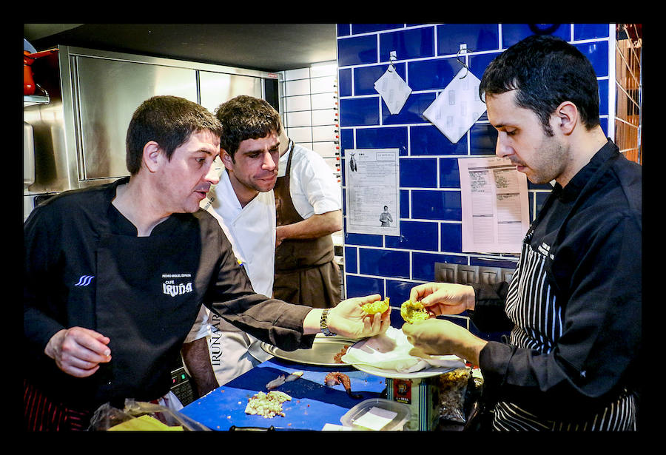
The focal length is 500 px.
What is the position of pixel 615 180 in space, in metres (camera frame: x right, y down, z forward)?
(0.62, -0.10, 1.10)

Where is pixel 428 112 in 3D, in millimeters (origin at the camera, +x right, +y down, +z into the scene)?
(361, -439, 1906)

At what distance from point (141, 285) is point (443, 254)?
1.11 meters

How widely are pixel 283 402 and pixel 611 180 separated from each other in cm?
98

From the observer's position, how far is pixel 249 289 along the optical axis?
1.70 m

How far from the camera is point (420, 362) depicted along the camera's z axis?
1252mm

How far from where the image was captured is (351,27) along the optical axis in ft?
6.67

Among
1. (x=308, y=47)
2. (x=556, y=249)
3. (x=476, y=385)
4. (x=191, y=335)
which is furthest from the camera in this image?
(x=308, y=47)

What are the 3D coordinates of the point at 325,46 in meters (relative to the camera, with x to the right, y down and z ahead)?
(-0.04, -1.00, 2.77)

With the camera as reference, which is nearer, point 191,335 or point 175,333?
point 175,333

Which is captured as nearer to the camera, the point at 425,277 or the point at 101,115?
the point at 425,277

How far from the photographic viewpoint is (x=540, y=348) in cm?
122

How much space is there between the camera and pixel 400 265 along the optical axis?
2.07 metres

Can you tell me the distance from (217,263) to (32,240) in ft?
1.73

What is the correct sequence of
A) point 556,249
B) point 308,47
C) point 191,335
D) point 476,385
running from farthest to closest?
point 308,47
point 191,335
point 476,385
point 556,249

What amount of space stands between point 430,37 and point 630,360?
132 centimetres

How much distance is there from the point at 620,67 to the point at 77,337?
1.85 metres

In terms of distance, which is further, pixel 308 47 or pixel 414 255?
pixel 308 47

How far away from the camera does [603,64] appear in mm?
1558

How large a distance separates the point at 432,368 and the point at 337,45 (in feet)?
4.67

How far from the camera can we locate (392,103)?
1981mm

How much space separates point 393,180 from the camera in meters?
2.03

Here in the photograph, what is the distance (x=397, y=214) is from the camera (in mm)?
2041
